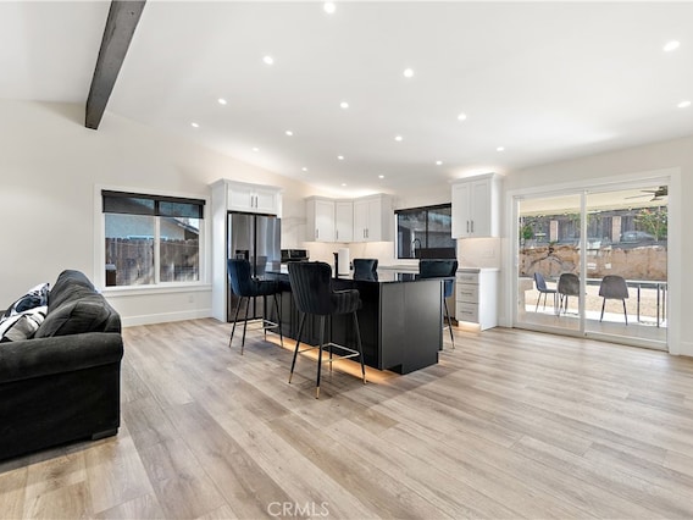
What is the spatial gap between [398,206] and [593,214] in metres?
3.31

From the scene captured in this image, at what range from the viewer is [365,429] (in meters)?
2.22

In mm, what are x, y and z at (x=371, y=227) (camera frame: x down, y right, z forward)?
(-643, 513, 6892)

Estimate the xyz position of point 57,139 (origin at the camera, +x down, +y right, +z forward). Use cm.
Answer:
(-164, -393, 489)

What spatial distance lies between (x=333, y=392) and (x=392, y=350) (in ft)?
2.08

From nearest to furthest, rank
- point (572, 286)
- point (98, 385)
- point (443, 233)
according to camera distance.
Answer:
point (98, 385), point (572, 286), point (443, 233)

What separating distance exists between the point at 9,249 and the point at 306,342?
4058mm

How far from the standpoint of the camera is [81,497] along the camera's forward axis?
5.37ft

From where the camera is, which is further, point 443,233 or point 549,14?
point 443,233

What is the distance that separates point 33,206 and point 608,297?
7.71 meters

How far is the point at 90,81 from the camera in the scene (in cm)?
439

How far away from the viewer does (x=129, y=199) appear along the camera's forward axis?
547 centimetres

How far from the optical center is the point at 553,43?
8.41 feet

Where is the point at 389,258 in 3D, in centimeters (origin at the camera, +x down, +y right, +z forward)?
(-4, 89, 700)

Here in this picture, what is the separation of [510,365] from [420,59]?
3.01 meters

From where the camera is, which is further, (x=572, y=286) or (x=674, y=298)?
(x=572, y=286)

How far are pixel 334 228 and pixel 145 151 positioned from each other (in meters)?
3.52

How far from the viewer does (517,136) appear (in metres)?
4.08

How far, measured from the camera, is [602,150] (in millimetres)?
4250

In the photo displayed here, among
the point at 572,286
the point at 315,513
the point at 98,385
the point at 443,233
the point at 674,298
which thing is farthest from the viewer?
the point at 443,233

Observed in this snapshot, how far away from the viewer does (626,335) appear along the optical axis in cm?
431

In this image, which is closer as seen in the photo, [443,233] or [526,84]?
[526,84]

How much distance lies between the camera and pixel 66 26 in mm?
3278
